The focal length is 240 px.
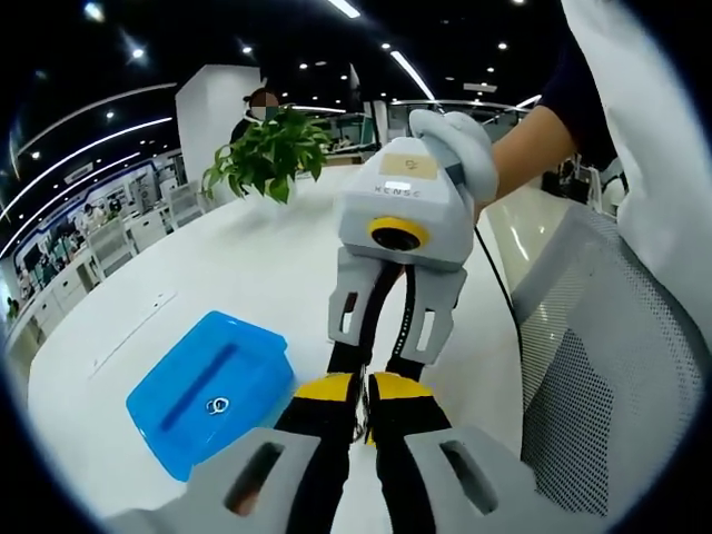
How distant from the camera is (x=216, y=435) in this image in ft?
0.380

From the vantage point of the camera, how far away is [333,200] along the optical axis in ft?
2.636

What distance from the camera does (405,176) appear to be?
90 mm

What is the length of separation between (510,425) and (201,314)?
16.93 inches

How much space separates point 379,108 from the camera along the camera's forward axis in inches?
191.55

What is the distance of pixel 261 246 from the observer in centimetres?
51.5

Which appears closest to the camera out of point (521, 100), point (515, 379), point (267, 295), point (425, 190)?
point (425, 190)

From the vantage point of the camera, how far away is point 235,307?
0.323 metres

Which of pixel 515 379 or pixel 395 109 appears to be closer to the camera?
pixel 515 379

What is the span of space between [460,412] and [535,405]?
3.86 inches

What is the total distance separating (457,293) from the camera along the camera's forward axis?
13.3 centimetres

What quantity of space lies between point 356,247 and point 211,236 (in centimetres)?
70.0

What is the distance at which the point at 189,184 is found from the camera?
2097 millimetres

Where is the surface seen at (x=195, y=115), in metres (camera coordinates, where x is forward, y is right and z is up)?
(2.133, -2.318, 2.151)

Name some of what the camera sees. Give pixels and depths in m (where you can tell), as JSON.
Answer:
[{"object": "leafy green plant", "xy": [268, 155], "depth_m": 0.495}, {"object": "grey mesh chair", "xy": [589, 377]}]

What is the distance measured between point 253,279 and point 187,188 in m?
2.684

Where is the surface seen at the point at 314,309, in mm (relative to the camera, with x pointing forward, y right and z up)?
(309, -62, -56)

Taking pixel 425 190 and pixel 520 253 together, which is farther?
pixel 520 253
